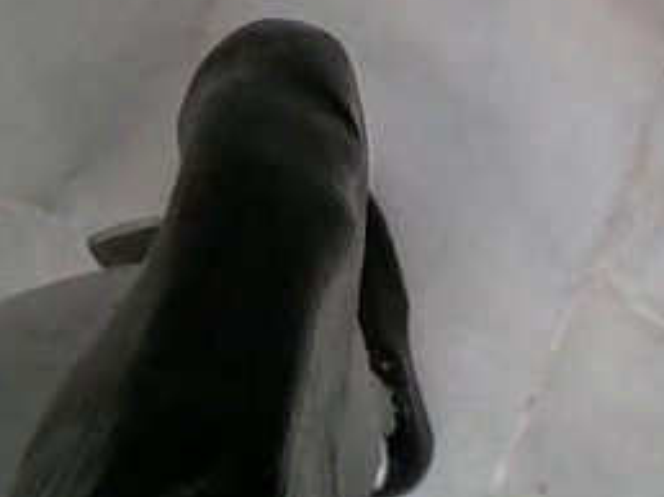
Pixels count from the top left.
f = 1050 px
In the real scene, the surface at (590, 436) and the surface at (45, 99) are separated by 392 mm, point to point.
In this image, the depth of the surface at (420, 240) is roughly 638 mm.
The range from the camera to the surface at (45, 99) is 645 mm.
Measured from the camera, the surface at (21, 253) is 659 mm away.
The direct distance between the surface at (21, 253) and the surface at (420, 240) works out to 244 mm.
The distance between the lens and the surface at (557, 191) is 629 mm.
